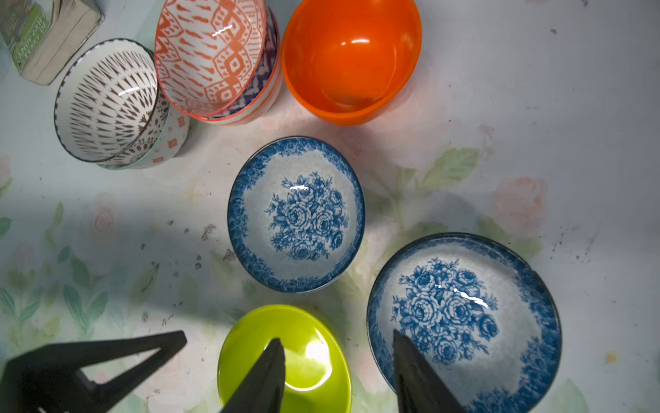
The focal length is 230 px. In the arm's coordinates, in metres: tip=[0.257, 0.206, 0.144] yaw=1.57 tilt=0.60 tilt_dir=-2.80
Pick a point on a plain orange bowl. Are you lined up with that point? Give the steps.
Plain orange bowl: at (351, 48)
Where the gripper would land if it went straight down: (365, 283)
Gap right in the picture ≈ -0.009 m
Gap up in the picture ≈ 0.213 m
Picture right, in the arm's axes = (cos(yaw), sin(yaw)) = (cos(1.57), sin(1.57)) = (0.001, 1.000)
Picture up, in the arm's axes = (-sin(yaw), cos(yaw)) = (-1.000, 0.001)
Move = gap right × picture right + gap up × picture up = -0.009 × (0.001, 1.000) + 0.213 × (-1.000, 0.001) = (-0.213, -0.009) m
Target = tip + move = (0.257, 0.206) + (-0.213, -0.009) = (0.044, 0.197) m
Length of the move = √((-0.213)² + (-0.009)²) = 0.213 m
Lined up (within 0.02 m)? 0.213 ≥ 0.02, so no
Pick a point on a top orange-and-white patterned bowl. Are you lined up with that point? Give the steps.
Top orange-and-white patterned bowl: at (209, 33)
Where the gripper would land if it went straight down: (365, 283)
Gap right in the picture ≈ -0.144 m
Gap up in the picture ≈ 0.226 m
Picture right, in the arm's axes = (cos(yaw), sin(yaw)) = (cos(1.57), sin(1.57)) = (0.001, 1.000)
Picture up, in the arm's axes = (-sin(yaw), cos(yaw)) = (-1.000, 0.001)
Move = gap right × picture right + gap up × picture up = -0.144 × (0.001, 1.000) + 0.226 × (-1.000, 0.001) = (-0.226, -0.144) m
Target = tip + move = (0.257, 0.206) + (-0.226, -0.144) = (0.031, 0.062) m
Length of the move = √((-0.226)² + (-0.144)²) = 0.268 m
Lined up (within 0.02 m)? 0.268 ≥ 0.02, so no
